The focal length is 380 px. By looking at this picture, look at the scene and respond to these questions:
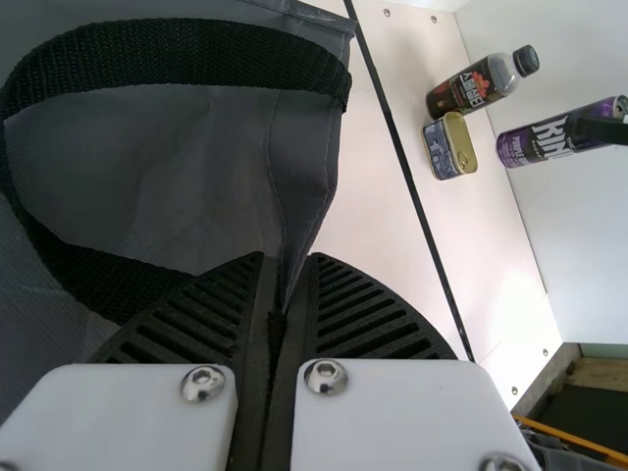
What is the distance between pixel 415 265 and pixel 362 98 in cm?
25.2

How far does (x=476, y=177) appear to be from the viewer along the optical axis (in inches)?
27.27

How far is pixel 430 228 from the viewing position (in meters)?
0.587

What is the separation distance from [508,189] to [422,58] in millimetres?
310

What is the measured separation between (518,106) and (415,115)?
256mm

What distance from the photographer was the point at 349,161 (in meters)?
0.513

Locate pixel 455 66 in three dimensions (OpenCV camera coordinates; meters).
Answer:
(0.271, -0.312, 0.726)

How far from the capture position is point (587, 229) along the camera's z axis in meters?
0.696

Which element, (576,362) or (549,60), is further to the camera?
(576,362)

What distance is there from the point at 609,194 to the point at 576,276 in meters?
0.167

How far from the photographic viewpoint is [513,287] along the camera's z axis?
2.293 feet

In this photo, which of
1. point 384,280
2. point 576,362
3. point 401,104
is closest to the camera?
point 384,280

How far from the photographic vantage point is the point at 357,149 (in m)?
0.526

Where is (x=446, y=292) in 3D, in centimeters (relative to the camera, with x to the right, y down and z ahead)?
(20.2, 9.7, 58.1)

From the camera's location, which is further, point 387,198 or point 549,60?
point 549,60

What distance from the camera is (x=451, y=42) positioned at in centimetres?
73.2

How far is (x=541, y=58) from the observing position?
67.8cm
